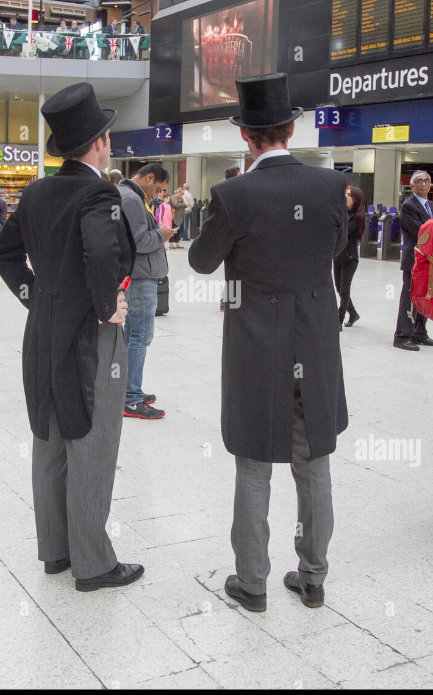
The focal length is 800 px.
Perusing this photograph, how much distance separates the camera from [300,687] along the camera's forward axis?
7.70 ft

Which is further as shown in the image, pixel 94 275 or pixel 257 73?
pixel 257 73

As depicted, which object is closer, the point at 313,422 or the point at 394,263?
the point at 313,422

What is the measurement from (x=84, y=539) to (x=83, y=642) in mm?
410

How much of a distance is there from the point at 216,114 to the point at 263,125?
2043 cm

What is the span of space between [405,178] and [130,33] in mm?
13455

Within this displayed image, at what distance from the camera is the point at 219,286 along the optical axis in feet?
42.7

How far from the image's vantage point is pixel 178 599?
289 cm

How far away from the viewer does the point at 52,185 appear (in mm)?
2748

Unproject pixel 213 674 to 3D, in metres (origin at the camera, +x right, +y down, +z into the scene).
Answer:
(-0.01, 0.97, 2.39)

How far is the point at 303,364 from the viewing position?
2.71m

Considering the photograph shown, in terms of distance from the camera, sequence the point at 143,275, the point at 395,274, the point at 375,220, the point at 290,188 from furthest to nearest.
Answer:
the point at 375,220 > the point at 395,274 > the point at 143,275 > the point at 290,188

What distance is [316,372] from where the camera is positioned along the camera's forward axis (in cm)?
273

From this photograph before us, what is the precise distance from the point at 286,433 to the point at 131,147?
27480mm

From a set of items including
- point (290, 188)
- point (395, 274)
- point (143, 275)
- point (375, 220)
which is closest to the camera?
point (290, 188)

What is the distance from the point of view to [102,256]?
2.60 metres

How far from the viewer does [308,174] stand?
2.65 meters

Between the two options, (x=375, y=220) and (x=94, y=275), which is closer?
(x=94, y=275)

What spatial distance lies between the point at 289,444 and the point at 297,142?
59.9ft

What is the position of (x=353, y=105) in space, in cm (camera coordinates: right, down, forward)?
(303, -537, 1752)

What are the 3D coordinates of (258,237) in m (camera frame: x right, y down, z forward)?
(0.14, -0.36, 2.61)

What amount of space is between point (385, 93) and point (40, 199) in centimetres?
1474

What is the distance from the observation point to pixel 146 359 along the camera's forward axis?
712 centimetres
